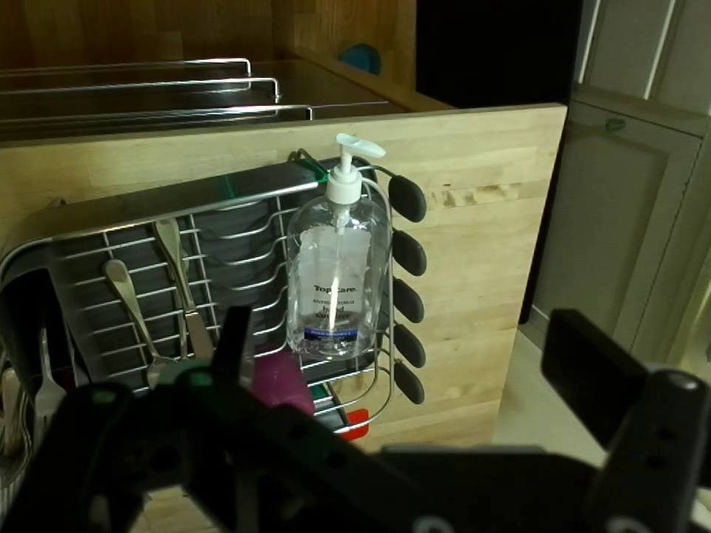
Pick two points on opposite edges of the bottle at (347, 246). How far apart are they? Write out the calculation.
Physical span: about 9.5 cm
Edge pixels: (287, 246), (389, 246)
Span in pixels = 389 - 287 = 102 px
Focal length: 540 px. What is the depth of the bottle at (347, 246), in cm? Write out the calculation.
Depth = focal length * physical span / span in pixels = 540 * 9.5 / 102 = 50.3 cm
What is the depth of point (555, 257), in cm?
125.6
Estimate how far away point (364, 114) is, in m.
0.644
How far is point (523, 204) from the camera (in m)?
0.702
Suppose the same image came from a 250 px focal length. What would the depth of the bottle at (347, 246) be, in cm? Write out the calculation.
Depth = focal length * physical span / span in pixels = 250 * 9.5 / 102 = 23.3 cm
